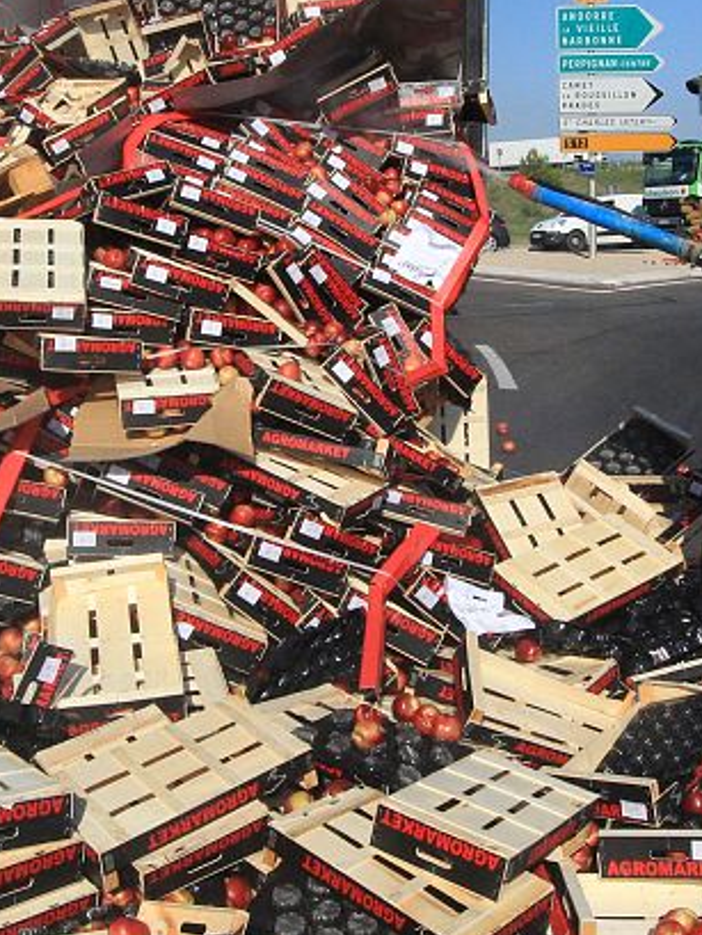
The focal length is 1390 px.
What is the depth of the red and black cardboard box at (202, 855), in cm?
393.9
